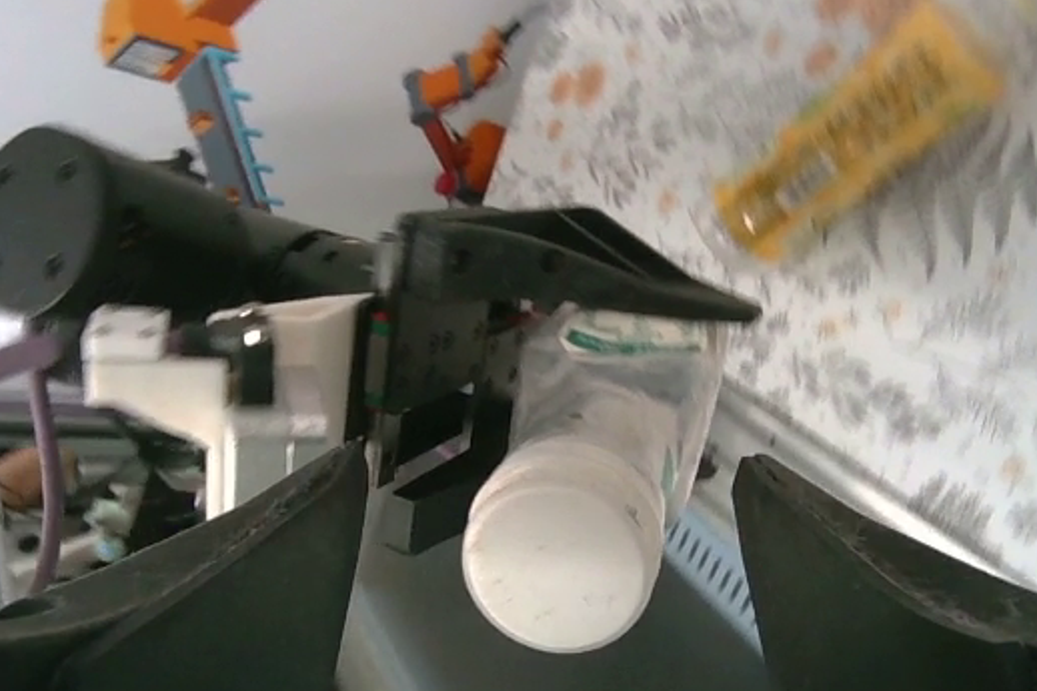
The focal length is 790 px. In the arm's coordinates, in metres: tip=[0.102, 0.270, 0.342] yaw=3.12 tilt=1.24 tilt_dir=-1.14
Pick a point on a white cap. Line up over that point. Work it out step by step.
White cap: at (559, 559)
Going straight down, the gripper lands at: (603, 468)
Error right in the picture ≈ -0.007 m
Error up in the picture ≈ -0.018 m
Picture right, in the arm's axes = (cos(yaw), sin(yaw)) = (cos(3.12), sin(3.12)) = (-1.000, 0.022)
Picture up, in the arm's axes = (-sin(yaw), cos(yaw)) = (-0.022, -1.000)
Move = error right * picture right + error up * picture up = -0.007 * (-1.000, 0.022) + (-0.018) * (-0.022, -1.000) = (0.007, 0.018) m
Goal = tip + move = (0.102, 0.270) + (0.007, 0.018) = (0.109, 0.288) m
Distance to move = sqrt(0.007^2 + 0.018^2) = 0.019 m
Lined up before the move (within 0.02 m)? 0.019 < 0.02, so yes
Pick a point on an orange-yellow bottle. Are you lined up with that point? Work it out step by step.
Orange-yellow bottle: at (865, 129)
Going straight down, the gripper lands at: (603, 468)
Error right in the picture ≈ -0.088 m (measured in the arm's xy plane; from this camera angle, the point appears right of the landing spot)
Error up in the picture ≈ 0.181 m
Picture right, in the arm's axes = (cos(yaw), sin(yaw)) = (cos(3.12), sin(3.12)) = (-1.000, 0.022)
Picture up, in the arm's axes = (-sin(yaw), cos(yaw)) = (-0.022, -1.000)
Move = error right * picture right + error up * picture up = -0.088 * (-1.000, 0.022) + 0.181 * (-0.022, -1.000) = (0.084, -0.183) m
Goal = tip + move = (0.102, 0.270) + (0.084, -0.183) = (0.186, 0.087) m
Distance to move = sqrt(0.084^2 + (-0.183)^2) = 0.201 m
Lined up (within 0.02 m)? 0.201 >= 0.02, so no
